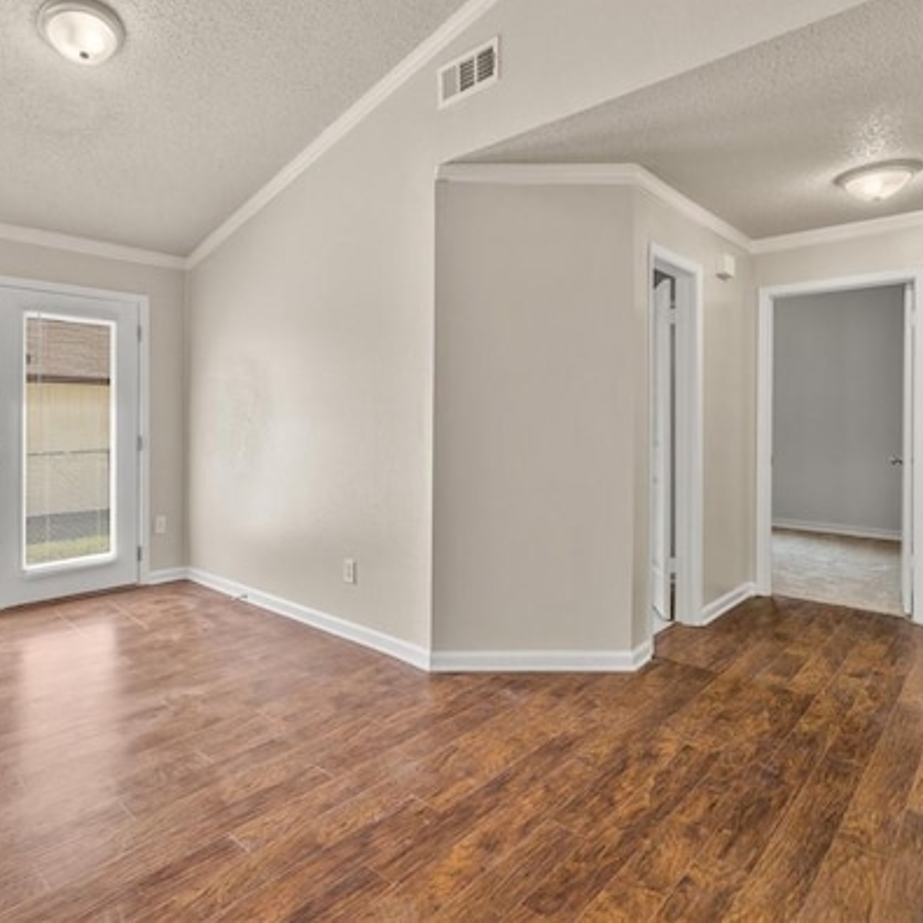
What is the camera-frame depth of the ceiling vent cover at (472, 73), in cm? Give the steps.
Edge pixels: (499, 40), (440, 107)
Actual size across the view ≈ 41.1 cm
Apparent size = √((499 − 440)² + (107 − 40)²) = 89 px
Focal length ≈ 650 px
Depth = focal length × actual size / apparent size = 650 × 41.1 / 89 = 300.2 cm
